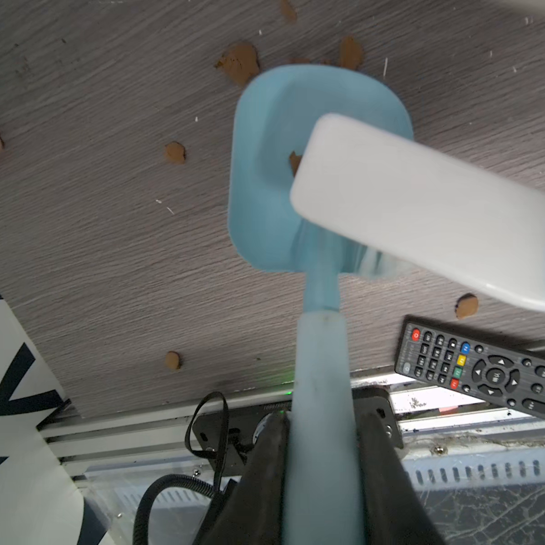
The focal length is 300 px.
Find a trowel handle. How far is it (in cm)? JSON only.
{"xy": [323, 517], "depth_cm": 7.0}
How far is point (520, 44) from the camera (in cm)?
17.0
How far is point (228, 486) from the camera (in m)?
0.31
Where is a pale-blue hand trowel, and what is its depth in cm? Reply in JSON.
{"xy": [317, 458], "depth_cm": 8.0}
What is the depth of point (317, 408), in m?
0.09
